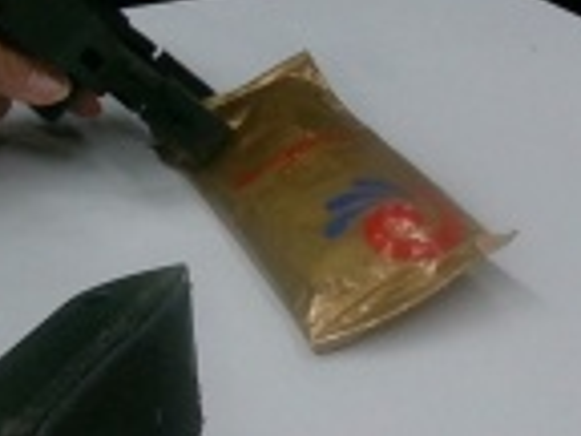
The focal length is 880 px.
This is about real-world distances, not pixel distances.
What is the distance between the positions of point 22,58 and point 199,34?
0.200 metres

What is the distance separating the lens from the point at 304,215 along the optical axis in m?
0.378

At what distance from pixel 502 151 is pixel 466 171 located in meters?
0.032

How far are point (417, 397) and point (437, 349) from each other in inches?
1.15

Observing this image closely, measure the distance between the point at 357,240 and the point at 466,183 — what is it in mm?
111

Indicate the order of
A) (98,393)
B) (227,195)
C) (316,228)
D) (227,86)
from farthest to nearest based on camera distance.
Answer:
1. (227,86)
2. (227,195)
3. (316,228)
4. (98,393)

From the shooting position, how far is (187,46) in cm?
59.0

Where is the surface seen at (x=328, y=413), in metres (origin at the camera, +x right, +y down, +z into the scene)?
(0.014, 0.070, 0.313)

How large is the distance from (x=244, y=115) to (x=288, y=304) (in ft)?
0.403

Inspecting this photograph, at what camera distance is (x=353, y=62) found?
57.4cm

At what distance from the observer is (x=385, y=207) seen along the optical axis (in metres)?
0.377

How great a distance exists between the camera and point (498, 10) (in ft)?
2.196

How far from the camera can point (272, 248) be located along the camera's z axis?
14.81 inches

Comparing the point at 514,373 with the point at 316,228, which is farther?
the point at 316,228

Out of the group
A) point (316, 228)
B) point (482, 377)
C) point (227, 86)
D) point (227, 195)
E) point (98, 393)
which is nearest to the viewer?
point (98, 393)

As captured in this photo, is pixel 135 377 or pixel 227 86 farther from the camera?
pixel 227 86

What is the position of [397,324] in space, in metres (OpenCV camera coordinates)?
(0.044, 0.044, 0.355)

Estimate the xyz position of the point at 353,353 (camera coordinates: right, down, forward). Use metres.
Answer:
(0.025, 0.053, 0.341)

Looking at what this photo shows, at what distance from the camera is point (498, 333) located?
0.349 metres

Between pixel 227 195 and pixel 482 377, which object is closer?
pixel 482 377

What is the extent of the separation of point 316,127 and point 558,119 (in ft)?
0.555

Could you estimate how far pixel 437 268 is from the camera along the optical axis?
0.349 m

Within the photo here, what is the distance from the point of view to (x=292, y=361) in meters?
0.337
